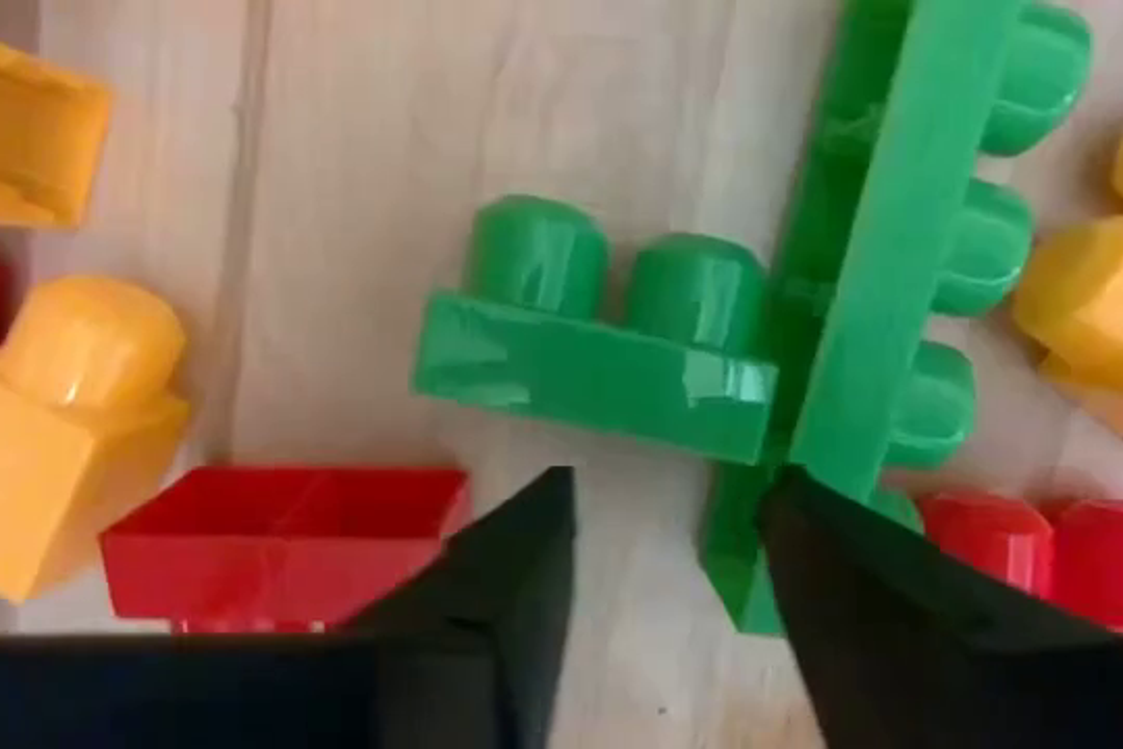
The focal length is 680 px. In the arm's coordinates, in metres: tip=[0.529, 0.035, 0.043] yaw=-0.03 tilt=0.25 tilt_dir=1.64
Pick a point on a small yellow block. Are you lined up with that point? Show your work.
Small yellow block: at (63, 412)
Going straight down, the gripper lands at: (661, 437)
Gap right in the image ≈ -0.109 m
Gap up in the image ≈ 0.010 m
Image right, in the arm's axes = (cos(yaw), sin(yaw)) = (cos(-0.03), sin(-0.03)) = (1.000, -0.030)
Image up, in the arm's axes = (-sin(yaw), cos(yaw)) = (0.030, 1.000)
Move = gap right × image right + gap up × image up = -0.109 × (1.000, -0.030) + 0.010 × (0.030, 1.000) = (-0.109, 0.013) m
New position = tip + move = (0.529, 0.035) + (-0.109, 0.013) = (0.420, 0.048) m
Length of the move = √((-0.109)² + 0.013²) = 0.110 m
Lined up (within 0.02 m)? 0.110 ≥ 0.02, so no
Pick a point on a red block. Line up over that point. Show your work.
Red block: at (263, 550)
Going straight down, the gripper lands at: (661, 437)
Gap right in the image ≈ -0.074 m
Gap up in the image ≈ -0.014 m
Image right, in the arm's axes = (cos(yaw), sin(yaw)) = (cos(-0.03), sin(-0.03)) = (1.000, -0.030)
Image up, in the arm's axes = (-sin(yaw), cos(yaw)) = (0.030, 1.000)
Move = gap right × image right + gap up × image up = -0.074 × (1.000, -0.030) + (-0.014) × (0.030, 1.000) = (-0.074, -0.012) m
New position = tip + move = (0.529, 0.035) + (-0.074, -0.012) = (0.455, 0.023) m
Length of the move = √((-0.074)² + (-0.012)²) = 0.075 m
Lined up before the move (within 0.02 m)? 0.075 ≥ 0.02, so no
